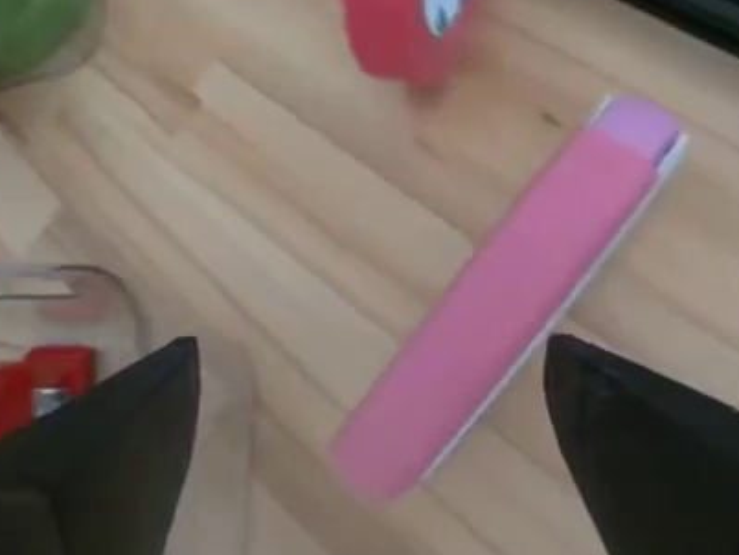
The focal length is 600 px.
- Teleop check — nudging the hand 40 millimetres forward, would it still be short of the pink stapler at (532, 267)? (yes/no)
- Yes.
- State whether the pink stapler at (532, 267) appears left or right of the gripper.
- Right.
